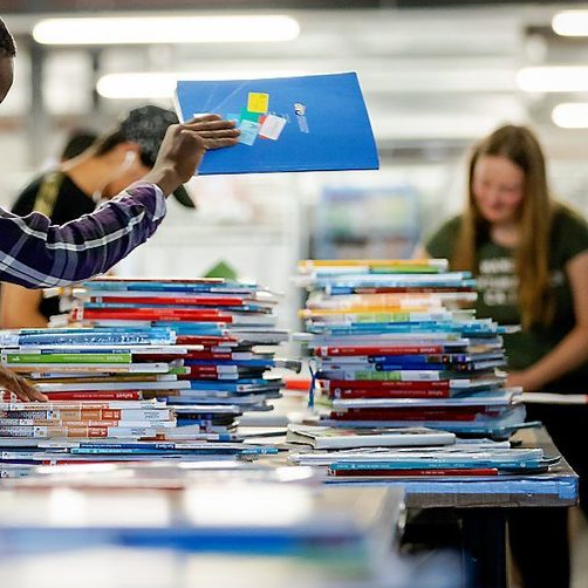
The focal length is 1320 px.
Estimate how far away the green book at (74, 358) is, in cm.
278.1
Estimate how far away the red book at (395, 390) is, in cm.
300.6
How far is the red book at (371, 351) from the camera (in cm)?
303.7
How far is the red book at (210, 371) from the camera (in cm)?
295.3
